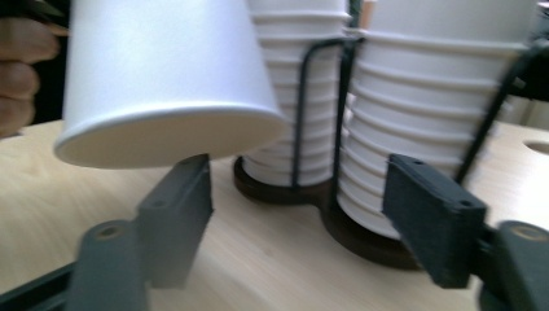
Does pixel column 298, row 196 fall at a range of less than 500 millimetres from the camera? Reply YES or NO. YES
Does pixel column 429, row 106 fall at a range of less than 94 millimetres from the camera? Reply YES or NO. NO
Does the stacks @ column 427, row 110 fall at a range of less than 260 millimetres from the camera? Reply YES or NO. YES
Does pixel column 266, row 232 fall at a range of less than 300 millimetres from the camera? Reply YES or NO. YES
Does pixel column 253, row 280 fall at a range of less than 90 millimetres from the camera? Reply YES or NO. NO
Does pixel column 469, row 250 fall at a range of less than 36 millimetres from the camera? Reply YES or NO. NO
